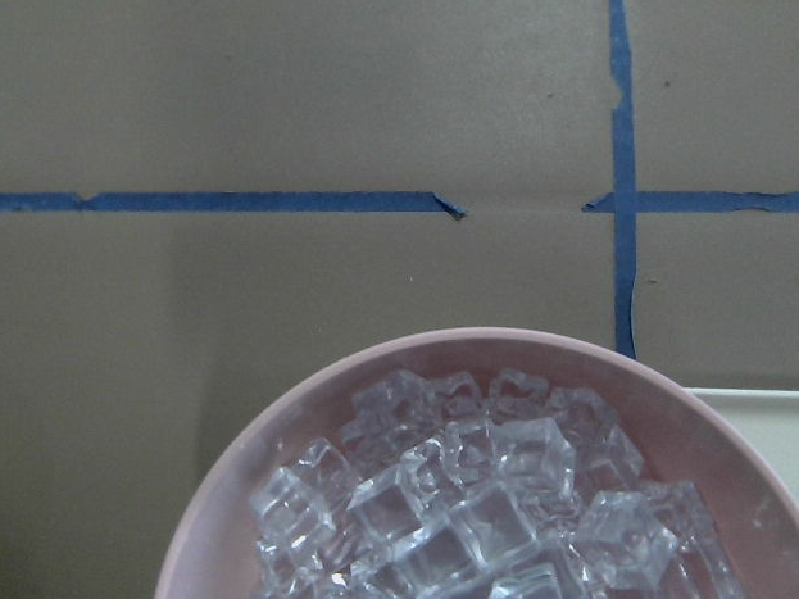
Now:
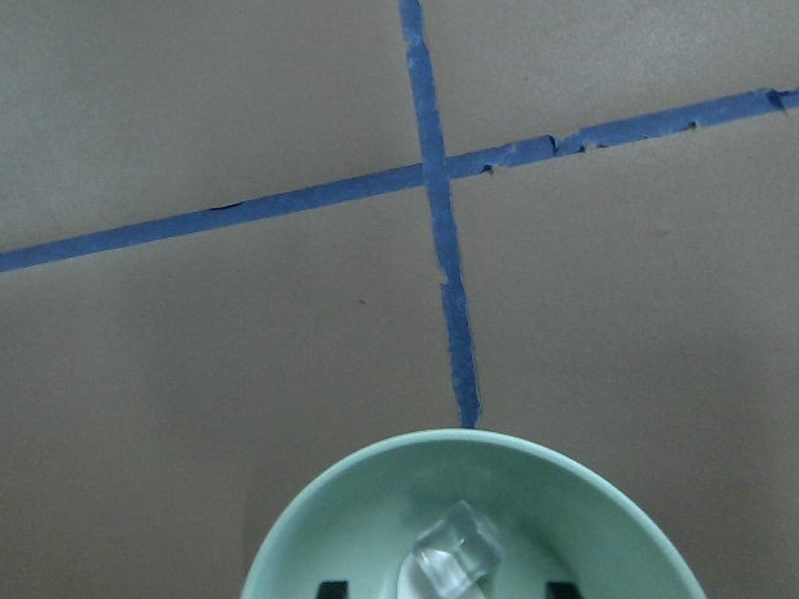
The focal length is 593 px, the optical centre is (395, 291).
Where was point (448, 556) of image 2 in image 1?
out of view
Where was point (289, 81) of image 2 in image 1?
out of view
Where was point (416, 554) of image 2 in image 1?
out of view
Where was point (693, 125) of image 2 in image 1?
[18, 210]
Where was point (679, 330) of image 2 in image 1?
out of view
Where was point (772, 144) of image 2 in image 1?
[61, 236]
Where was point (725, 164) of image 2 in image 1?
[29, 244]
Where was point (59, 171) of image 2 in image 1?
out of view
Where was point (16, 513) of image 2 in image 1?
out of view
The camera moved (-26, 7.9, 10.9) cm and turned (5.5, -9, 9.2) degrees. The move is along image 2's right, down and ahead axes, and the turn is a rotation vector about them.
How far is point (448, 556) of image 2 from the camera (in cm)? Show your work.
Match in image 1: out of view, so can't triangulate
Estimated depth ≈ 21.2 cm
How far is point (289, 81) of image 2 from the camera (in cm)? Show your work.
Match in image 1: out of view, so can't triangulate
Estimated depth ≈ 27.3 cm
